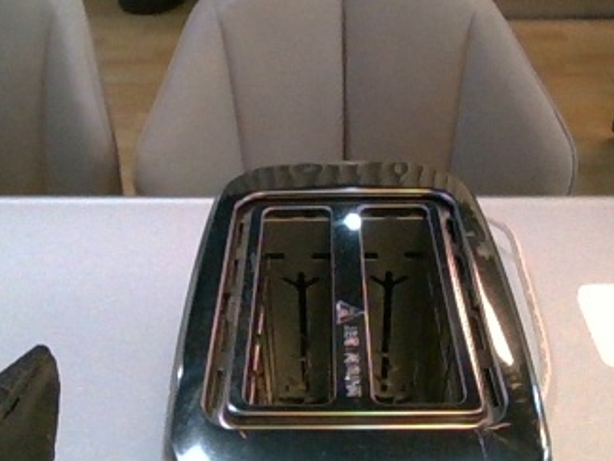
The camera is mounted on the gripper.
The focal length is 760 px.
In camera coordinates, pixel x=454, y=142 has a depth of 0.915 m.
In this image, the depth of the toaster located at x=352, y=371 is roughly 0.317 m.
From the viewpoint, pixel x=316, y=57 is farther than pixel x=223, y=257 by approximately 0.507 m.
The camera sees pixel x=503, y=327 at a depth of 0.342 m.
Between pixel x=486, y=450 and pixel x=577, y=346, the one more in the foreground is pixel x=486, y=450.
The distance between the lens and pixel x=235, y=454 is 0.284 m.
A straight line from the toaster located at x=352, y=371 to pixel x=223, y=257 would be 0.103 m long.
